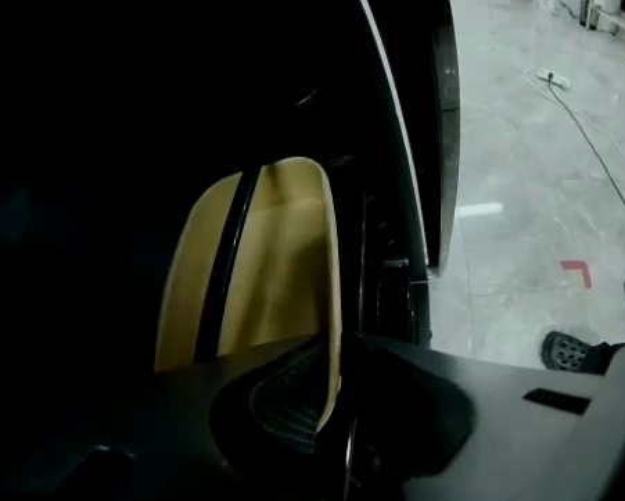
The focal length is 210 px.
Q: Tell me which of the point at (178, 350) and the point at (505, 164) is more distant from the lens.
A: the point at (505, 164)
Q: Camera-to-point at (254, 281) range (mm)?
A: 145mm
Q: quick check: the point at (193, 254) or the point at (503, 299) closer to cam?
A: the point at (193, 254)
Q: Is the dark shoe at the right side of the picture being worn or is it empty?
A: The shoe appears to be worn, as a dark-clad leg extends from it.
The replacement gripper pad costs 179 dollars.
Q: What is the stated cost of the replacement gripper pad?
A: The stated cost of the replacement gripper pad is 179 dollars.
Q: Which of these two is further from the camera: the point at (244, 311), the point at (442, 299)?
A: the point at (442, 299)
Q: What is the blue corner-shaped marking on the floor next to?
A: The corner-shaped marking on the floor is red rather than blue, and it lies near the dark perforated shoe.
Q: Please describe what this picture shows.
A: The picture shows a pale yellow, rounded object with a black strip across it in a very dark area, with dark gripper parts in the foreground and a glossy light floor to the right on which a power strip, cables, a red corner marking and part of a person's dark, perforated shoe are visible.
